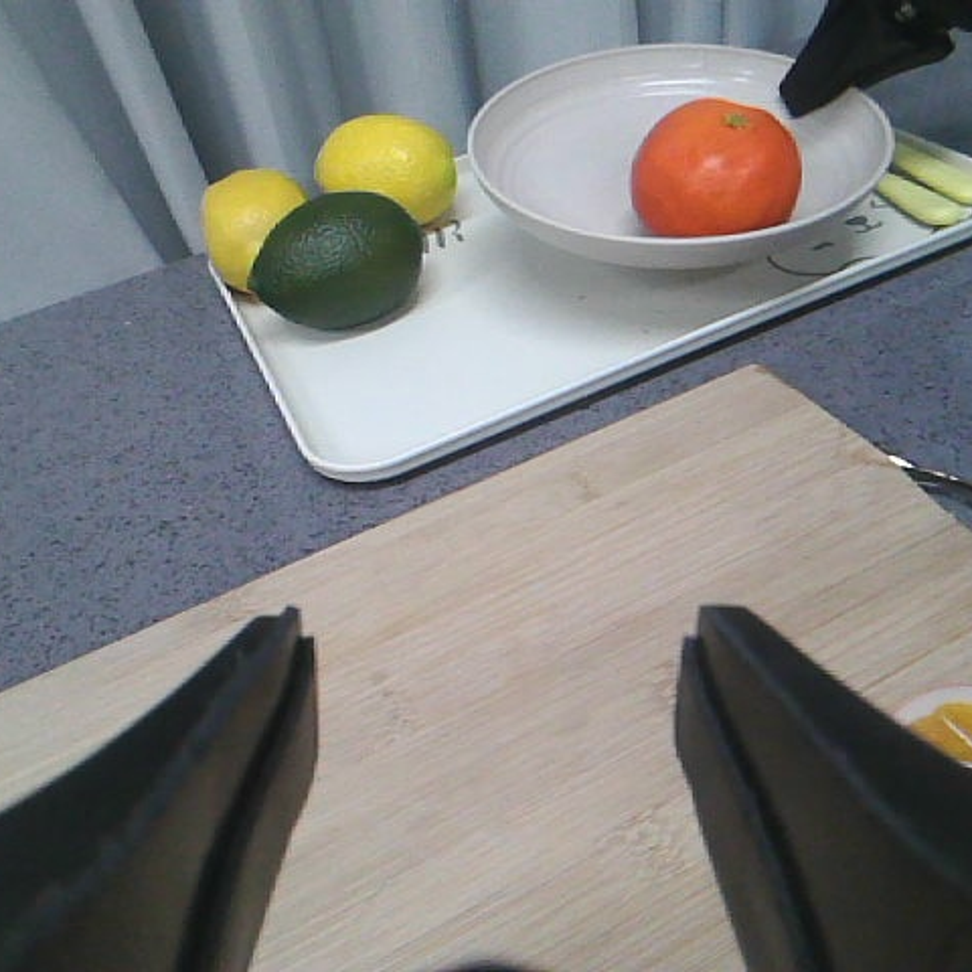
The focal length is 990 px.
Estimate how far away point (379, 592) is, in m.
0.345
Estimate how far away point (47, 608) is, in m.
0.385
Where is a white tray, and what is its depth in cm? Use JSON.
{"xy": [519, 329], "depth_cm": 48.1}
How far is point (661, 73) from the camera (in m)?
0.547
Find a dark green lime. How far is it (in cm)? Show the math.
Position in the image: (339, 264)
Opposite edges: (256, 261), (420, 261)
Size in the image = 420 - 256 = 164 px
True size ≈ 7.8 cm
Distance from the camera = focal length × true size / size in the image = 990 × 7.8 / 164 = 47.1 cm
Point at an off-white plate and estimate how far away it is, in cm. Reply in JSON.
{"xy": [555, 140], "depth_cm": 52.9}
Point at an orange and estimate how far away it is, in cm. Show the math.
Position in the image: (717, 167)
Opposite edges: (632, 167), (800, 167)
Size in the image = 800 - 632 = 168 px
True size ≈ 7.3 cm
Distance from the camera = focal length × true size / size in the image = 990 × 7.3 / 168 = 43.0 cm
